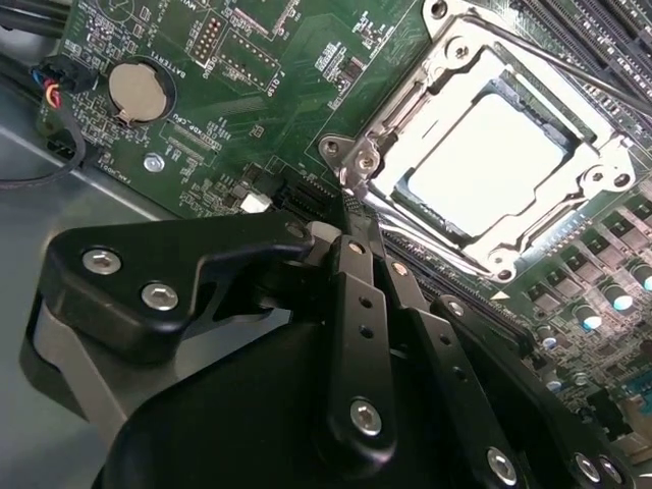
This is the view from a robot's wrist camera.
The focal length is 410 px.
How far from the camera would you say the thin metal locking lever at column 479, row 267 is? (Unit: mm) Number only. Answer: 172
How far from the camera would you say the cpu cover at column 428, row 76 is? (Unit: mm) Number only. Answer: 130
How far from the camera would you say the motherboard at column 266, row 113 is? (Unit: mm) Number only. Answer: 145
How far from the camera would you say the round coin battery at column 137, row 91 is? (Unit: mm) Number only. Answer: 138
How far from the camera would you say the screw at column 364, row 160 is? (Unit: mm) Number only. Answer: 147
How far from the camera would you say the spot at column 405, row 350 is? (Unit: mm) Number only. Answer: 95
